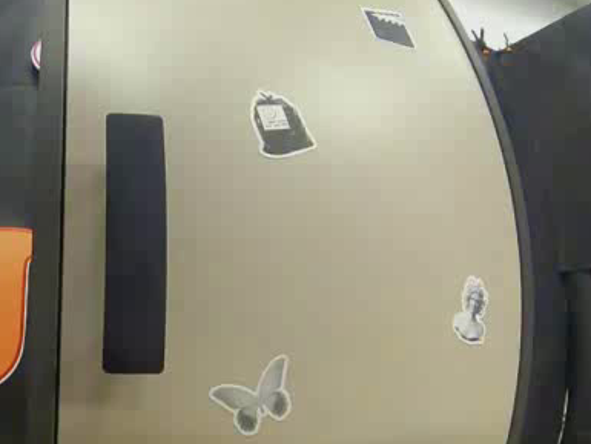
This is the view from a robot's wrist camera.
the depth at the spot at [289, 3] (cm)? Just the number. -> 34.9
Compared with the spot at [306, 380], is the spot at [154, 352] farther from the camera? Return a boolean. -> false
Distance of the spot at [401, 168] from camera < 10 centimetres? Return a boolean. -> false
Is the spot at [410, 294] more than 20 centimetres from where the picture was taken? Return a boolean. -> true
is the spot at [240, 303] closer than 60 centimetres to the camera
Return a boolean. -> true
